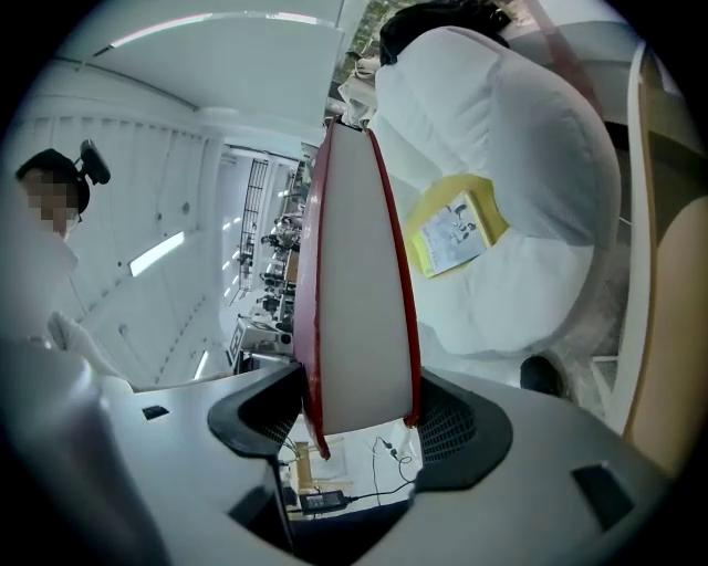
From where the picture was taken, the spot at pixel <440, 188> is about 0.506 meters away.
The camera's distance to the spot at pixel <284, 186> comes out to 5.659 meters.
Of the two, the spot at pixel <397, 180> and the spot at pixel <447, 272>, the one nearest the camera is the spot at pixel <447, 272>.
